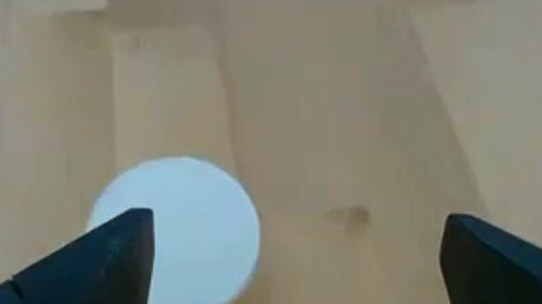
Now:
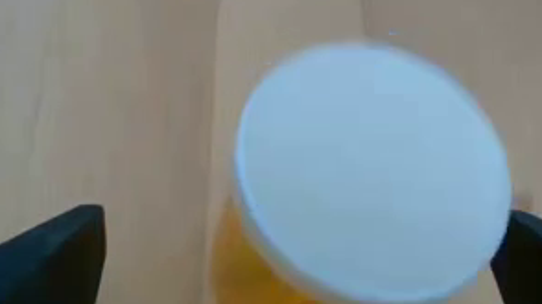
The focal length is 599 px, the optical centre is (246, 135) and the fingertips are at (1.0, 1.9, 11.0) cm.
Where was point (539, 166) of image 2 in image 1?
[370, 184]
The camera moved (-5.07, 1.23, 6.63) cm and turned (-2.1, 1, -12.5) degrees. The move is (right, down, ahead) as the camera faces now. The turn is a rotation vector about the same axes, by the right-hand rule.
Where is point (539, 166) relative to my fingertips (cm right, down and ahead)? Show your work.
Same point in image 1: (370, 184)
Lens distortion: small
Corrected for the turn = (370, 184) rotated by (2.1, -1, 12.5) degrees = (348, 186)
Disparity in x = 348 - 539 = -191 px
Pixels from centre = 348 - 246 = 102 px
Depth = (focal length × move right - pixels from centre × move ahead) / disparity = (599 × (-5.07) - 102 × 6.63) / (-191) = (-3036.93 - 676.26) / (-191) = -3713.19 / (-191) = 19.4 cm
Right of the camera = (x - centre x) × depth / focal length = (539 - 246) × 19.4 / 599 = 9.5 cm
Down from the camera = (y - centre y) × depth / focal length = (166 - 135) × 19.4 / 599 = 1.0 cm
Offset = (right, down, depth) - fingertips = (9.5, 1.0, 19.4) - (1.0, 1.9, 11.0) = (8.5, -0.9, 8.4) cm
Between the fingers? no
